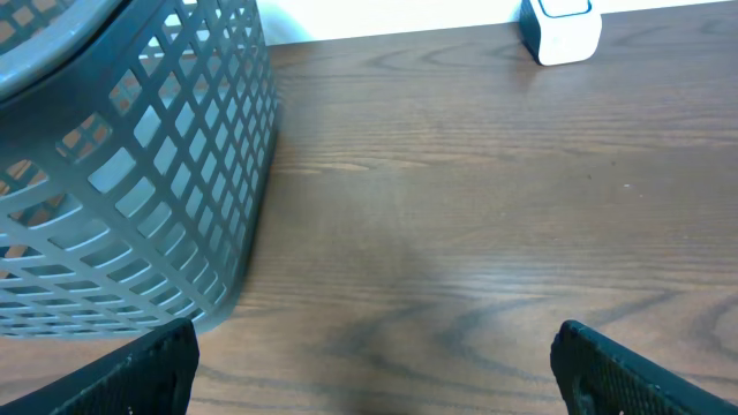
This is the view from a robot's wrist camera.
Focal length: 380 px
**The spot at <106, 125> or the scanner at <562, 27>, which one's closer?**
The spot at <106, 125>

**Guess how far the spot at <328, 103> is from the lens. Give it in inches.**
Roughly 22.3 inches

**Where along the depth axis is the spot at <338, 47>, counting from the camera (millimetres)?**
Roughly 666 millimetres

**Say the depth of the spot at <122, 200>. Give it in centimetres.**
Roughly 22.4 centimetres

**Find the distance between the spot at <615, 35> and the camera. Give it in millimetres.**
Roughly 597 millimetres

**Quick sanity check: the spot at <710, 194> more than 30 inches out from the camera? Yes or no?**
No

